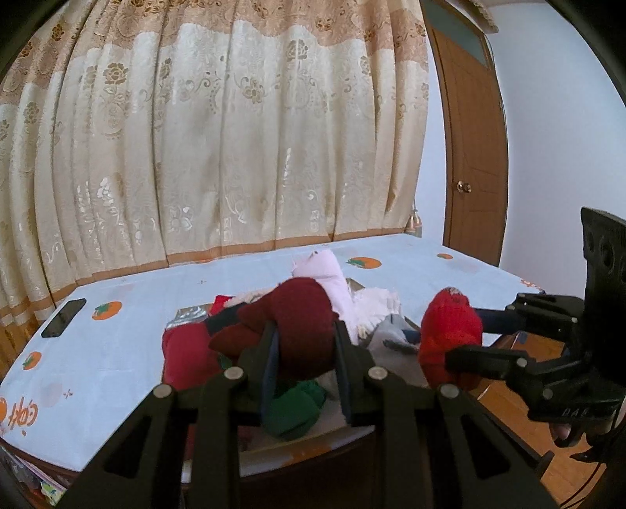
Question: Determine the distance from the surface at column 466, row 326 to the surface at column 198, row 224. In meters, please. A rough figure will do.
Answer: 0.63

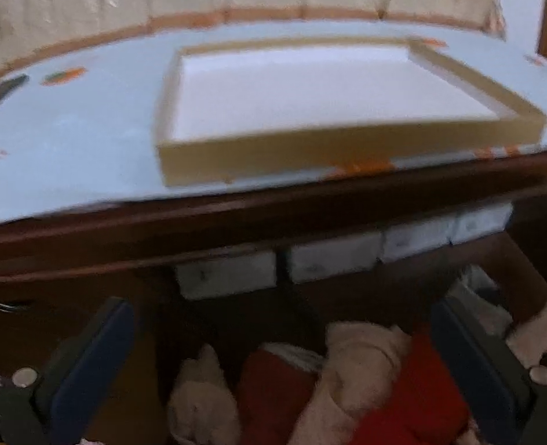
Question: Determine the distance from the surface at column 434, row 244 to the surface at column 185, row 258. In meters, please. A rough figure will do.
Answer: 0.27

